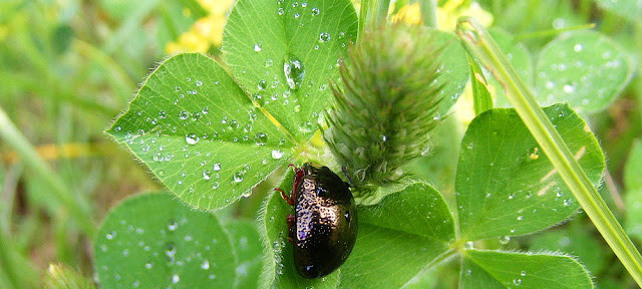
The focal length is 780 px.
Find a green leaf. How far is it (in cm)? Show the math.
Pixel: (201, 132)
Endpoints: (138, 92), (265, 177)
Size in the image = sqrt((265 - 138)^2 + (177 - 92)^2) = 153 px
True size: about 1.3 cm
Distance from the camera = focal length * true size / size in the image = 780 * 1.3 / 153 = 6.6 cm
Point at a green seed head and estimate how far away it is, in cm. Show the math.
Pixel: (383, 105)
Endpoints: (359, 194), (405, 27)
Size in the image = sqrt((405 - 359)^2 + (194 - 27)^2) = 173 px
True size: about 1.3 cm
Distance from the camera = focal length * true size / size in the image = 780 * 1.3 / 173 = 5.9 cm
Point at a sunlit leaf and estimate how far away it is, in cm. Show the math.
Pixel: (518, 174)
Endpoints: (458, 212), (589, 129)
Size in the image = sqrt((589 - 458)^2 + (212 - 129)^2) = 155 px
True size: about 1.3 cm
Distance from the camera = focal length * true size / size in the image = 780 * 1.3 / 155 = 6.5 cm
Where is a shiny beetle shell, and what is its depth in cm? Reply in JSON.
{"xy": [321, 221], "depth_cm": 6.0}
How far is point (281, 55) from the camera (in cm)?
6.7
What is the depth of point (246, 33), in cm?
6.5
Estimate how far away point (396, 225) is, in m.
0.067
